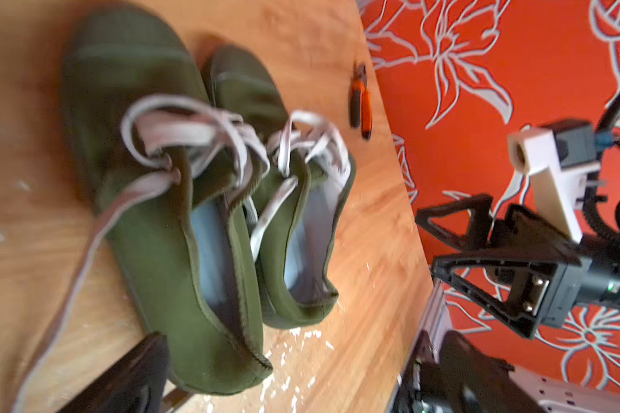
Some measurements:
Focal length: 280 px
<question>A card covers exactly one half of the image, left or right. Which half must it be if the olive-green shoe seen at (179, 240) is showing?</question>
<answer>right</answer>
<question>Relative to the olive-green shoe, is the camera's pointing error a leftward one?</question>
<answer>no</answer>
